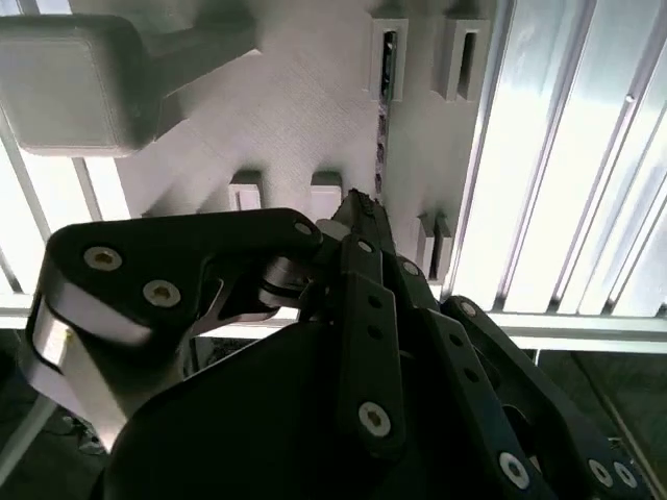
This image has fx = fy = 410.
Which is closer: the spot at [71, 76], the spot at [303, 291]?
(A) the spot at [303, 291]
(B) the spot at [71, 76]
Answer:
(B) the spot at [71, 76]
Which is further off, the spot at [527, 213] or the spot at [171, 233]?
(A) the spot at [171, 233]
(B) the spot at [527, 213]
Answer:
(B) the spot at [527, 213]
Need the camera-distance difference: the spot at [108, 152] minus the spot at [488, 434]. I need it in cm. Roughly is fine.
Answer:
2 cm.
